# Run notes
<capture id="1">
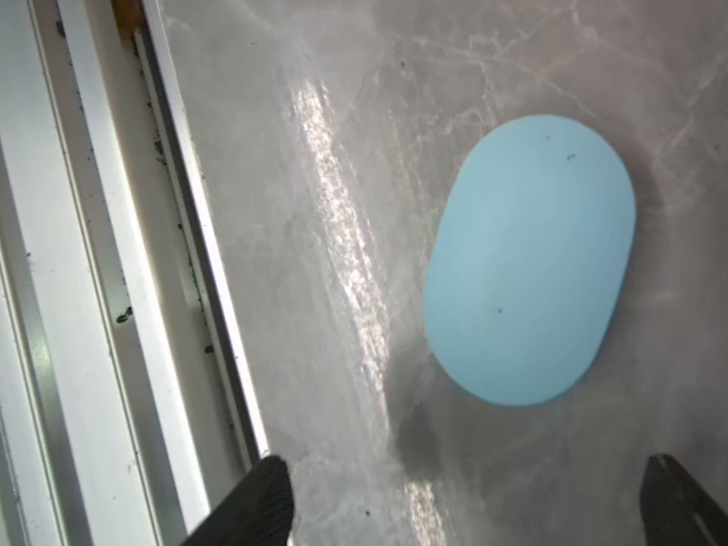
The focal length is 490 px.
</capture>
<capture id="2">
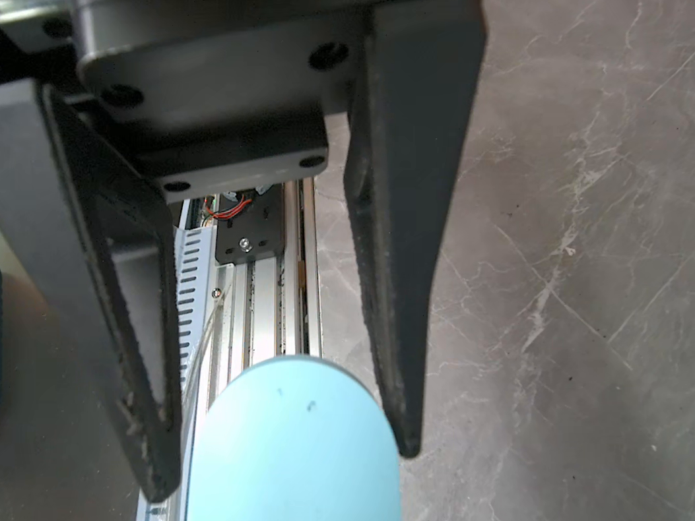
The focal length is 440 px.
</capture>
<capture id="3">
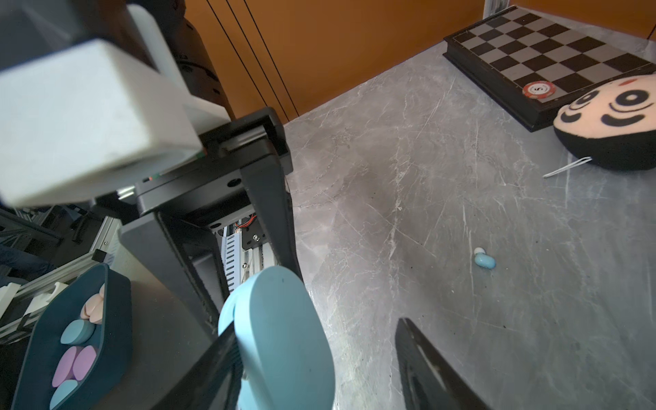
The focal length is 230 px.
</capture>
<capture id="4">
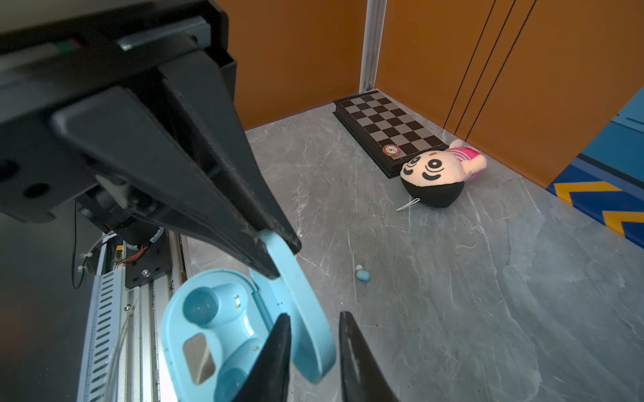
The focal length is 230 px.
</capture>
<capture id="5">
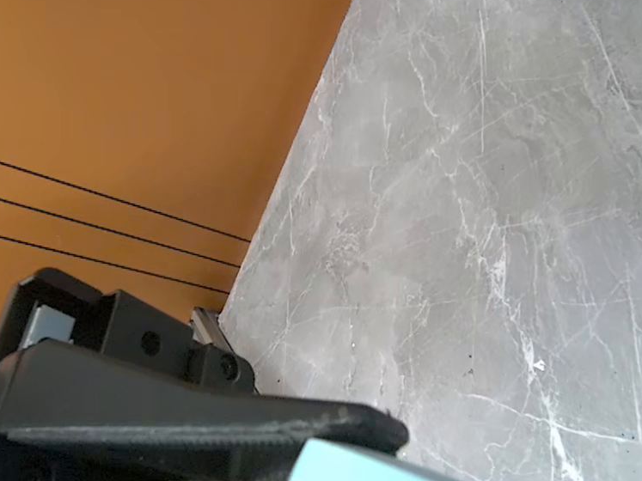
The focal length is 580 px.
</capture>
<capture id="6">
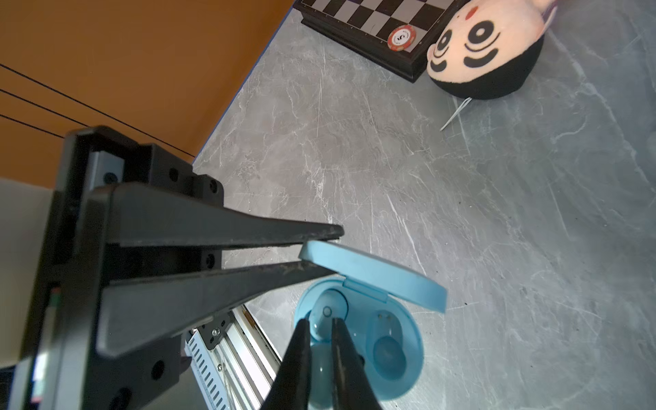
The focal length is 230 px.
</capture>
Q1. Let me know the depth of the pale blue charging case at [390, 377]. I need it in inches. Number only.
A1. 3.8

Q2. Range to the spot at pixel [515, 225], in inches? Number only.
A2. 10.3

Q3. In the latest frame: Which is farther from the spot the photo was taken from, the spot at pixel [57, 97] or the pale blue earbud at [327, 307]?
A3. spot at pixel [57, 97]

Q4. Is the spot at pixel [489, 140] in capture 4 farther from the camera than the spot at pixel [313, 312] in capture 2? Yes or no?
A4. yes

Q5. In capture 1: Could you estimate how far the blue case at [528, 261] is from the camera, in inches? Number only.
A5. 3.9

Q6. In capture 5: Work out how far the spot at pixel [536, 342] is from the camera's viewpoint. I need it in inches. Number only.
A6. 13.9

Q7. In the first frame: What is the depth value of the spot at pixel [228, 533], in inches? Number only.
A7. 3.3

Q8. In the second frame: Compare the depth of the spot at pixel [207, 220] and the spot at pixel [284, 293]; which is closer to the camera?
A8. spot at pixel [284, 293]

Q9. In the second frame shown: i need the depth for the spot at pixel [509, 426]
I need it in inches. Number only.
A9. 11.8

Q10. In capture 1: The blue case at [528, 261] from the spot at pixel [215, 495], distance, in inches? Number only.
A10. 4.4

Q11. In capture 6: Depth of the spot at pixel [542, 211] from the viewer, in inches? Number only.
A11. 10.0

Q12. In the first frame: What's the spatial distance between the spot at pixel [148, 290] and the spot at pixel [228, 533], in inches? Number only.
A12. 3.7

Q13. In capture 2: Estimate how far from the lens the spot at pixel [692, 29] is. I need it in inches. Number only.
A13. 17.7

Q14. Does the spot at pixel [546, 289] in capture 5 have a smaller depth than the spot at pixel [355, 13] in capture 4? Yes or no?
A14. yes

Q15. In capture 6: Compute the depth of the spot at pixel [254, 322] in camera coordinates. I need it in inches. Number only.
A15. 15.1

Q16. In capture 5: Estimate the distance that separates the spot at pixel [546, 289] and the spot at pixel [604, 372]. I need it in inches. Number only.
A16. 2.5

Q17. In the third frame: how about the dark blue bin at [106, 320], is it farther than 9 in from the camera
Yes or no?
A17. yes

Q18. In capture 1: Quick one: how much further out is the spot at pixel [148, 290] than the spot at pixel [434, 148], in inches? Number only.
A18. 1.3

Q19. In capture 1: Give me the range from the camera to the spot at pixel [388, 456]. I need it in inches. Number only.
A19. 5.6

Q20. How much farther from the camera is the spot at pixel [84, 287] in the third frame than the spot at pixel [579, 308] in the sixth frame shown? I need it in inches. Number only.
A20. 10.6

